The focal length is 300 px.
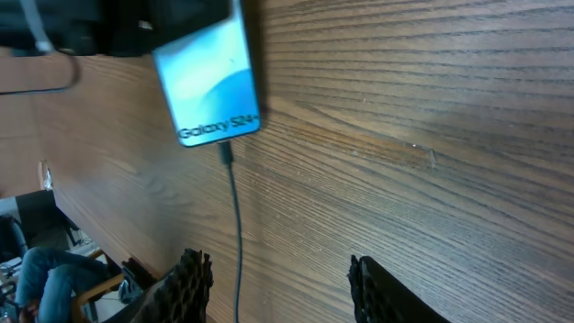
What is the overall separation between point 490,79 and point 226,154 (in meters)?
0.243

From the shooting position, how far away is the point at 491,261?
0.199 metres

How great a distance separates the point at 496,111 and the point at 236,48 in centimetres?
18.7

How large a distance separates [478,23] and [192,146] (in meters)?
0.224

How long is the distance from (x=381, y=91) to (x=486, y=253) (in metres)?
0.132

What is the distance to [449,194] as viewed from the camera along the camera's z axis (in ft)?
0.671

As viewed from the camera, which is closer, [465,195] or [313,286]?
[465,195]

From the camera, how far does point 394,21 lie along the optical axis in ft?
0.651

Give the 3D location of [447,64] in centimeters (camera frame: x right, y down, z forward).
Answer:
(10.1, -6.1, 18.7)

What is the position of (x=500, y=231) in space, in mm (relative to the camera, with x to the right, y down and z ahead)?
(139, 46, 191)

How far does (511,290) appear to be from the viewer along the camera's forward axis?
0.643 ft

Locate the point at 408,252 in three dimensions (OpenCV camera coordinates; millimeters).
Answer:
(95, 72, 233)

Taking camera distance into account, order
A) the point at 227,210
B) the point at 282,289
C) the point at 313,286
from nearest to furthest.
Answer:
the point at 313,286 → the point at 282,289 → the point at 227,210

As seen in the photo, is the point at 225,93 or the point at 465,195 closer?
the point at 465,195

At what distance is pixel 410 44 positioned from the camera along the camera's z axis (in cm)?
19.6

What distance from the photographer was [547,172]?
0.170m

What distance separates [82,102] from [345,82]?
51.8cm

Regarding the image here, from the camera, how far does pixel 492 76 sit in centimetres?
17.5

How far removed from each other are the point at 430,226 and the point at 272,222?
15.6 centimetres

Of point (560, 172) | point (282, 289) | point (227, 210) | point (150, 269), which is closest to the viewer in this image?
point (560, 172)

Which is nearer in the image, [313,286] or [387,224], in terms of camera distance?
[387,224]

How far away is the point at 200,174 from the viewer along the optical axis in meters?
0.370

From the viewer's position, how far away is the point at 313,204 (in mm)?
277
